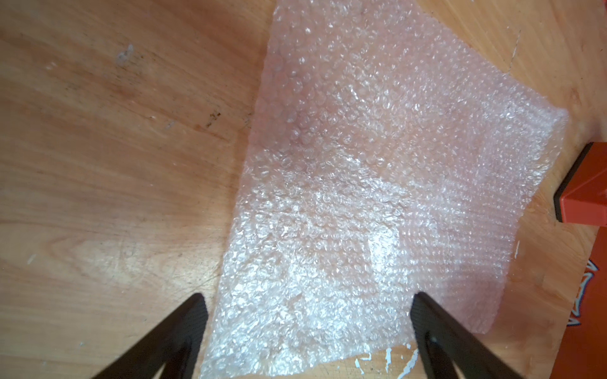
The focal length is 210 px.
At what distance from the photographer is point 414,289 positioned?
226mm

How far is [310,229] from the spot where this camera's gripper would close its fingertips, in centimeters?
7.5

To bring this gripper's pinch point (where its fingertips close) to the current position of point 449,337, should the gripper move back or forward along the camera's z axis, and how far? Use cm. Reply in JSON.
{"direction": "back", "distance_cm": 2.6}

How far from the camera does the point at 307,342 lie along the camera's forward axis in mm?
179

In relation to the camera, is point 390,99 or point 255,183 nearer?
point 255,183

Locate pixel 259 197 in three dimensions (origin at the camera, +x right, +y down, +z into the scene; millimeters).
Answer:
(-32, 8, 148)

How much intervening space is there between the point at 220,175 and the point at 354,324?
0.174m

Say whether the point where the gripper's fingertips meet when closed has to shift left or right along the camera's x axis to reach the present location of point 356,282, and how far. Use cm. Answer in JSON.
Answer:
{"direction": "right", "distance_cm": 4.6}

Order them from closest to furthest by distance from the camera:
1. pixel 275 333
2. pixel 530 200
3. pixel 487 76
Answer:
pixel 275 333, pixel 487 76, pixel 530 200

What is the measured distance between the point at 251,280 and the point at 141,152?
0.104 meters

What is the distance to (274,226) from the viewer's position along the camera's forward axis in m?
0.156

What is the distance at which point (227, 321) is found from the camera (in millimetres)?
150

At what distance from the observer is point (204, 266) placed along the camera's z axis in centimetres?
14.1

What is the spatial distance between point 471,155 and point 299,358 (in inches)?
10.36

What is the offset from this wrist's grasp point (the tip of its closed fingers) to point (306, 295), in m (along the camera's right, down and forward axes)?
(0.001, 0.034, 0.078)

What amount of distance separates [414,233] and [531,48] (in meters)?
0.287

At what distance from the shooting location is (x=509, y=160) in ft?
0.920

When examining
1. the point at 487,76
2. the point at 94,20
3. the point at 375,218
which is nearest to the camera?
the point at 94,20

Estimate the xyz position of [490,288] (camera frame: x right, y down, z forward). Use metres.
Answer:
(0.265, 0.139, 0.303)

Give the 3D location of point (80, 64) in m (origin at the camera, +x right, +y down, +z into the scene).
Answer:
(-0.111, -0.056, 0.104)

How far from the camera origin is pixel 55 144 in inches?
4.10

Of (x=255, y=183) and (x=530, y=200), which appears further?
(x=530, y=200)

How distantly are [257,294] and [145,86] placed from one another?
14.2 centimetres

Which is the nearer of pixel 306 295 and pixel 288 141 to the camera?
pixel 288 141

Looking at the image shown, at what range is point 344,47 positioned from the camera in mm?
159

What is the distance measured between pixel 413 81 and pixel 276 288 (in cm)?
20.4

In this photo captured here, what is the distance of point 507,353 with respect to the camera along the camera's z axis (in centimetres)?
37.0
